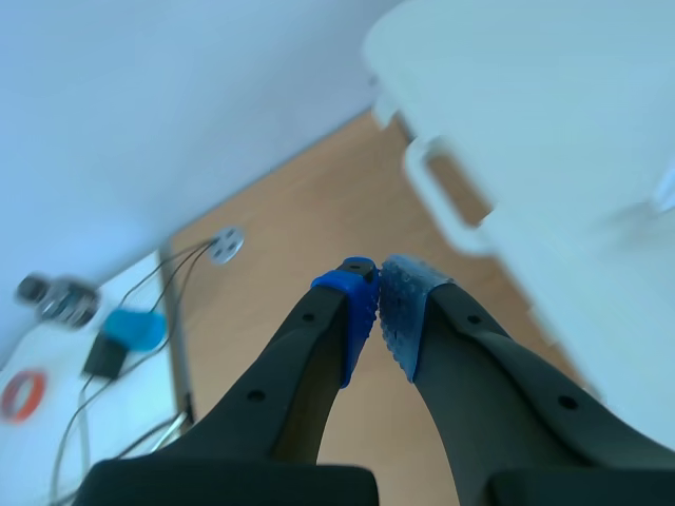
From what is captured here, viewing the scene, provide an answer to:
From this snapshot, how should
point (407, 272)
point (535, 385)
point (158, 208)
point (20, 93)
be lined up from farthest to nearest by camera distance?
point (158, 208)
point (20, 93)
point (407, 272)
point (535, 385)

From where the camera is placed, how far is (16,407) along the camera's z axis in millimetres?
764

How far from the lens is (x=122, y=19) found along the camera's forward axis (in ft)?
1.770

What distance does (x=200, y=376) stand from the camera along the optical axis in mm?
647

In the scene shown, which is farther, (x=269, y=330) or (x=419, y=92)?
(x=269, y=330)

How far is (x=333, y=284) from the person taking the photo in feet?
0.338

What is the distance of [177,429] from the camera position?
0.607 m

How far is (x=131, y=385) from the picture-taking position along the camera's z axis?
681 millimetres

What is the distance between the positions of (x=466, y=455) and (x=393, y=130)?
26.96 inches

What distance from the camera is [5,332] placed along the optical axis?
88.8cm

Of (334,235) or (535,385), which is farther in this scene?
(334,235)

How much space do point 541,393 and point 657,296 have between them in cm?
25.4

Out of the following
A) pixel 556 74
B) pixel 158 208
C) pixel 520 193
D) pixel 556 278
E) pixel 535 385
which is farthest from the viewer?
pixel 158 208

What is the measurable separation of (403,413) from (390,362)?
6.6cm

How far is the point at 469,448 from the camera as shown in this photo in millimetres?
81

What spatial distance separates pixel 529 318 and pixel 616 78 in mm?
269

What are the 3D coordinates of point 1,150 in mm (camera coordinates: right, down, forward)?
(-503, -165, 609)

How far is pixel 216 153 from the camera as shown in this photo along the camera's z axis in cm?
74.0

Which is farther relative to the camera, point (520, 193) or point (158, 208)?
point (158, 208)

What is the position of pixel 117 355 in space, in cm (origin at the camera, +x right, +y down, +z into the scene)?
(-37.9, 16.0, 69.8)

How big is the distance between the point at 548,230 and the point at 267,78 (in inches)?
20.97

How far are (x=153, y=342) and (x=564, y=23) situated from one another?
71.3 centimetres

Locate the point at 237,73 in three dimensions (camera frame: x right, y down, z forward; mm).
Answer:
(-162, -295, 646)
